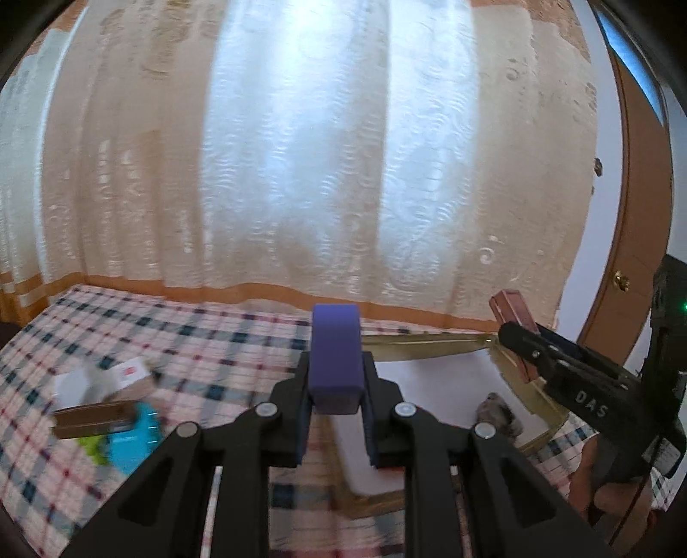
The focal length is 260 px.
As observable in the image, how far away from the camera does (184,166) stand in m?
0.301

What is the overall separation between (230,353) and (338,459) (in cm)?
21.2

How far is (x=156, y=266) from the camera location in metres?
0.385

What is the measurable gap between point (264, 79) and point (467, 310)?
20.76 inches

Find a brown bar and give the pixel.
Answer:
[92, 418]

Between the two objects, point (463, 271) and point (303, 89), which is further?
point (463, 271)

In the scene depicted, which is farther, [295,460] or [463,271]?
[463,271]

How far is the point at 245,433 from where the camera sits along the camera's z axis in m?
0.068

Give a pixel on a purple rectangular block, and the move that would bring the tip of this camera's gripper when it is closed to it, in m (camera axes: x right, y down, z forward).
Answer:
(334, 351), offset (0.000, -0.013, -0.034)

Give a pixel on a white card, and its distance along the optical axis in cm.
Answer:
[129,371], 21.2 cm

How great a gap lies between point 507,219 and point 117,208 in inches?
26.68

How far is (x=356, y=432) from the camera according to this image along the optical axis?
0.770ft

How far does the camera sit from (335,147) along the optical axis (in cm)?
31.9

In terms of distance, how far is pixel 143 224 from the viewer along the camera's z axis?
348 mm

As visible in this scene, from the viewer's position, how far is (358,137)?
305 mm

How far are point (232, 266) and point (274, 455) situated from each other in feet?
1.237

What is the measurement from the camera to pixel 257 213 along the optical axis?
38.0cm

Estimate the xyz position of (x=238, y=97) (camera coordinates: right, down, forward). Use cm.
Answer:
(-13.5, -27.1, 27.0)

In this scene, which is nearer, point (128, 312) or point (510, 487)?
point (510, 487)

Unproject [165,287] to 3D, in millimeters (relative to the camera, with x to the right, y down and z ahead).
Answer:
(-303, -11, 398)

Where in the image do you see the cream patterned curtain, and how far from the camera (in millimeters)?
[300,150], 342 millimeters
